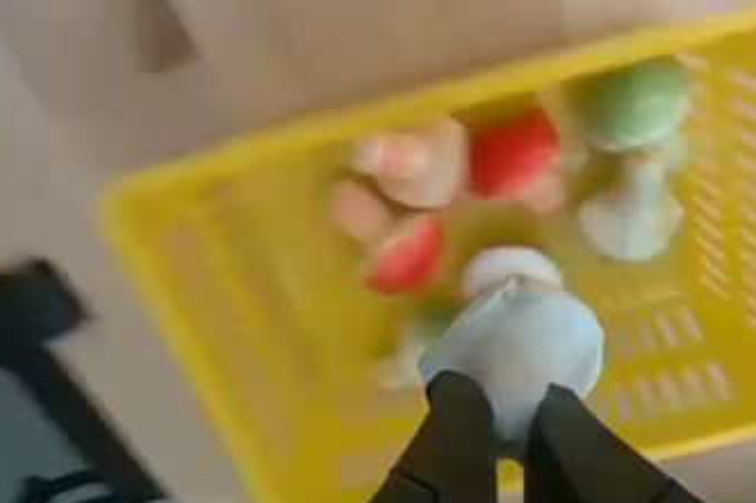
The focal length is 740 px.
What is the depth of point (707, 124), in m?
0.189
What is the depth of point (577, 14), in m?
0.197
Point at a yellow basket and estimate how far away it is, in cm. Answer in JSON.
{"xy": [276, 326], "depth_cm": 22.2}
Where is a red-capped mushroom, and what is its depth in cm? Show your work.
Position in the image: (513, 146)
Opposite edges: (470, 159), (559, 159)
Size in the image = 559 - 470 = 89 px
Physical size ≈ 2.4 cm
Depth = focal length · physical size / size in the image = 740 · 2.4 / 89 = 20.0 cm
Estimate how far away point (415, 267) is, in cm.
20.8
